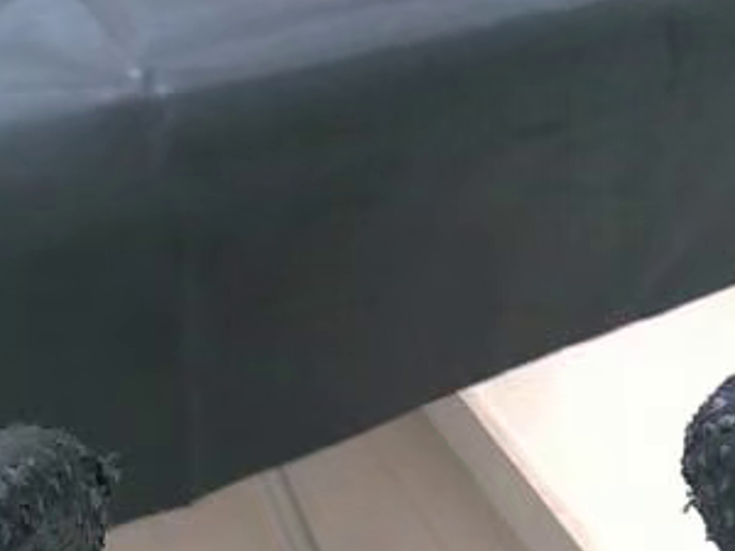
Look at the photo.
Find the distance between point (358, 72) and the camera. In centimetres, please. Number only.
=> 24.8
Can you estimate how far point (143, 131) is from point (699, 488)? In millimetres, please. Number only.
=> 158
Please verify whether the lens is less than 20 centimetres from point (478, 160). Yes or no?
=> No
